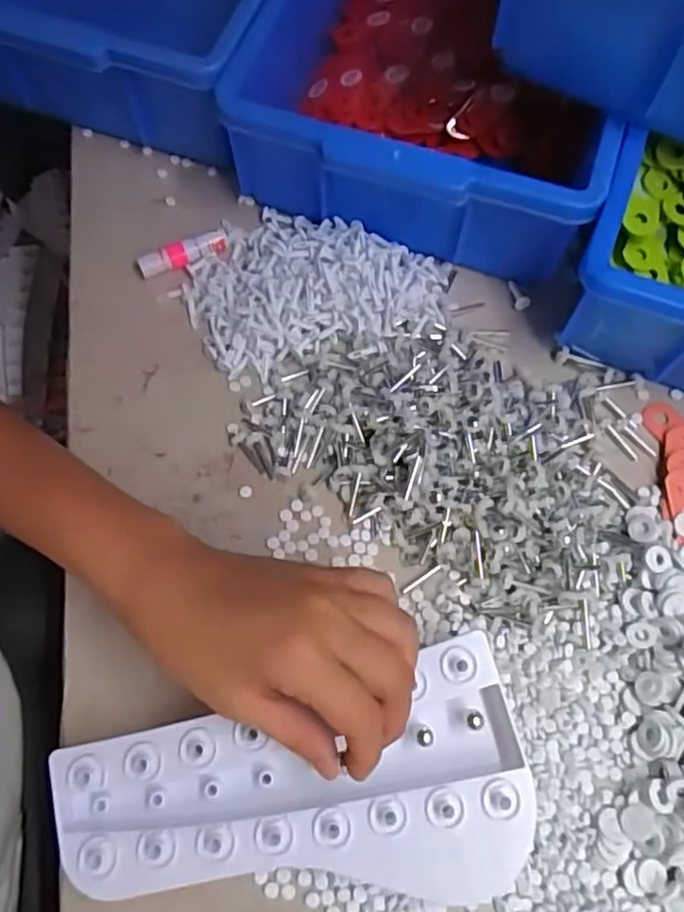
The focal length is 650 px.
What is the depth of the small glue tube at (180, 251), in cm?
46.6
